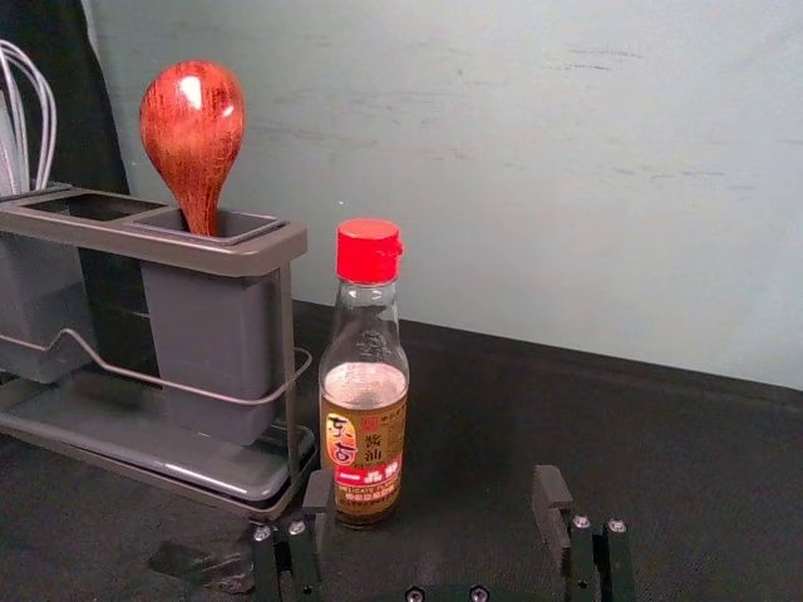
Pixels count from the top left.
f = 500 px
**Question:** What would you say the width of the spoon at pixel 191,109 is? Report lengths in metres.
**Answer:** 0.048

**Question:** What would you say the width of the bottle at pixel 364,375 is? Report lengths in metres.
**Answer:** 0.045

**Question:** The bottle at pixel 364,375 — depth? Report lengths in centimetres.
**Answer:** 23.8

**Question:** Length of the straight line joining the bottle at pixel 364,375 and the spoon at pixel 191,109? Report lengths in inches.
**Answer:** 6.1

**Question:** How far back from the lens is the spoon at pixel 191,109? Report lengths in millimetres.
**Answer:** 241

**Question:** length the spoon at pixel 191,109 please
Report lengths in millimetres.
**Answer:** 69

